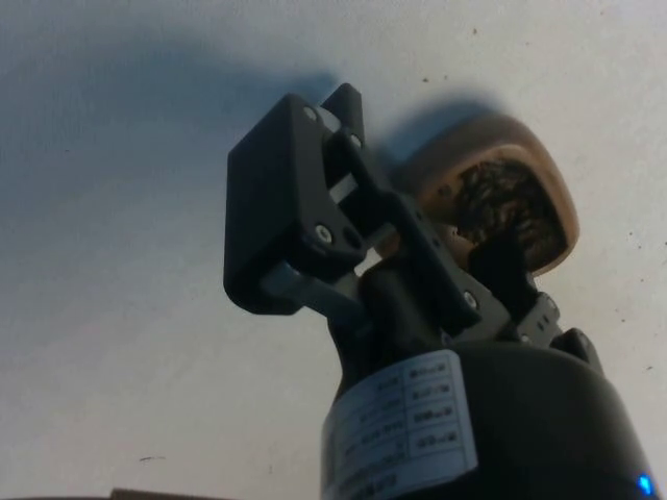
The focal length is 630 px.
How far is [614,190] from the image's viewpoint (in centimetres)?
28.7

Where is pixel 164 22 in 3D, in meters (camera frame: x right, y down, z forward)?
(-0.056, -0.078, 0.208)

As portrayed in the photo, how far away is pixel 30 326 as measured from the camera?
30.1 cm

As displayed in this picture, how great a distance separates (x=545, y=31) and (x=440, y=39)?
0.126ft

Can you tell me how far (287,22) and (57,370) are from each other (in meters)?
0.22

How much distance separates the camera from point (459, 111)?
247 millimetres

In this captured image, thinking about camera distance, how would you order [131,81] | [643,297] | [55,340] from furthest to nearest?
1. [643,297]
2. [55,340]
3. [131,81]

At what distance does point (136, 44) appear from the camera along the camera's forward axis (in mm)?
212

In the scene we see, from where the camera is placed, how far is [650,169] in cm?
28.1

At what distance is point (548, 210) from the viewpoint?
0.27 meters

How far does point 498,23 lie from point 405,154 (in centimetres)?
6.0

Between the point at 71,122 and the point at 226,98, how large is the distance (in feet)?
0.18

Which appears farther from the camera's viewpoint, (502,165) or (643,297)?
(643,297)

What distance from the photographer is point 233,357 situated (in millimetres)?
339

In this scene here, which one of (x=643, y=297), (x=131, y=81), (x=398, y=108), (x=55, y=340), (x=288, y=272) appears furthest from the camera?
(x=643, y=297)

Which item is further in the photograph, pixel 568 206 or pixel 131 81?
pixel 568 206

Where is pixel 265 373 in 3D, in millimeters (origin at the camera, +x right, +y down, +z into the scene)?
(-39, 63, 353)

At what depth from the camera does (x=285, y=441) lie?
0.41 meters

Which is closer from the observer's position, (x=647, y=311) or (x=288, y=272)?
(x=288, y=272)

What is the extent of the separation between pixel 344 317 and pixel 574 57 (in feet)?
0.51

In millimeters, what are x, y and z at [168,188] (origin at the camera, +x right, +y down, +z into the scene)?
(-67, -29, 255)

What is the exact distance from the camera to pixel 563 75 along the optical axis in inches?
9.52

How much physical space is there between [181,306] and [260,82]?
0.410 feet
